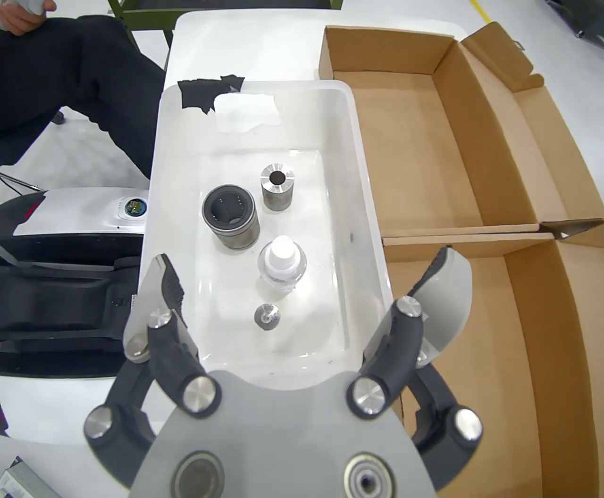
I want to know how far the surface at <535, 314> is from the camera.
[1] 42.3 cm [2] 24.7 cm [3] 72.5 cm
[2] 24.7 cm

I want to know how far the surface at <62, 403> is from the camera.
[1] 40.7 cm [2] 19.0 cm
[1] 40.7 cm

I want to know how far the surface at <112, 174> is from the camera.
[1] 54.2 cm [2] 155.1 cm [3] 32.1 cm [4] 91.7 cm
[4] 91.7 cm

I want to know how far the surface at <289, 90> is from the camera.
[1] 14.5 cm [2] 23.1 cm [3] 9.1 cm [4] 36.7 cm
[2] 23.1 cm

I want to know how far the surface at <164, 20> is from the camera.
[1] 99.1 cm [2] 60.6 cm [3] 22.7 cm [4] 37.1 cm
[2] 60.6 cm

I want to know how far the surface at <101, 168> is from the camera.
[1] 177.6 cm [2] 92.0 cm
[2] 92.0 cm

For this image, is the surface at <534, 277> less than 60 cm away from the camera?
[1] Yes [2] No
[1] Yes

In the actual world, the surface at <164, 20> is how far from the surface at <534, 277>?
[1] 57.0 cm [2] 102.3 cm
[2] 102.3 cm

